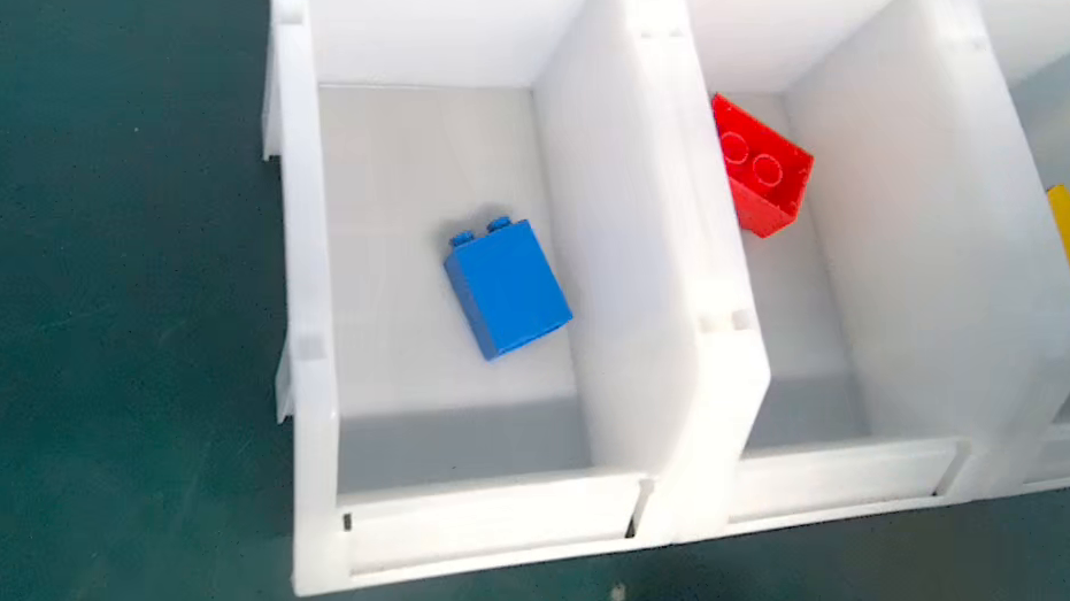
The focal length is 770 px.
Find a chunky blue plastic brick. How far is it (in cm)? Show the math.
Location: (495, 266)
Endpoints: (460, 303), (547, 264)
Size in the image = sqrt((547 - 460)**2 + (303 - 264)**2) = 95 px
Actual size ~ 3.4 cm
Depth = focal length * actual size / size in the image = 770 * 3.4 / 95 = 27.6 cm
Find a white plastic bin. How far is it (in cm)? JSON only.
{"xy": [917, 303], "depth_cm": 28.1}
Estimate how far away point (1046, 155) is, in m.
0.350
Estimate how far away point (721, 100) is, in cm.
30.4
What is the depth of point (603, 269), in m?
0.260
